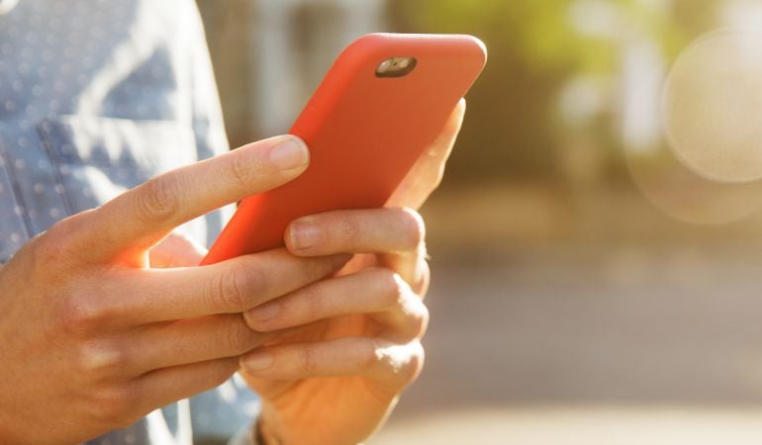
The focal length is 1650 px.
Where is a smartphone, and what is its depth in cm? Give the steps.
Pixel: (360, 133)
Edges: (202, 263), (469, 36)
Size in the image = sqrt((469 - 202)^2 + (263 - 36)^2) = 350 px
Actual size: about 12.0 cm
Depth = focal length * actual size / size in the image = 1650 * 12.0 / 350 = 56.6 cm
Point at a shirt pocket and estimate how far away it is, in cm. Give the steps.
Pixel: (111, 153)
Edges: (51, 159), (194, 145)
Size in the image = sqrt((194 - 51)^2 + (159 - 145)^2) = 144 px
Actual size: about 5.5 cm
Depth = focal length * actual size / size in the image = 1650 * 5.5 / 144 = 63.0 cm
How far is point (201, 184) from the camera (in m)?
0.516
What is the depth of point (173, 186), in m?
0.516
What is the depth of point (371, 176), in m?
0.596
